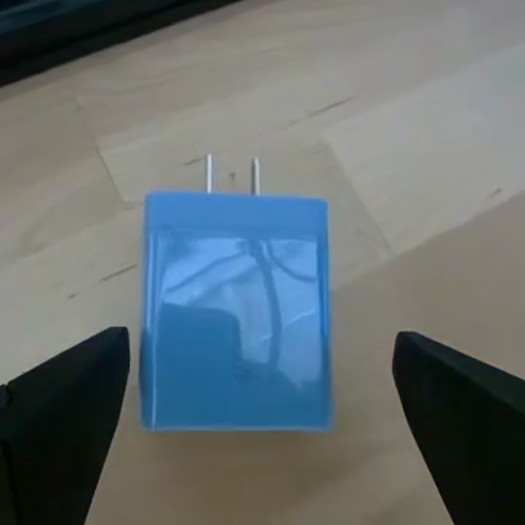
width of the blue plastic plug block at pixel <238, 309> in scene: 4.3 centimetres.
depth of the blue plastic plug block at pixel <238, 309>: 10.7 centimetres.
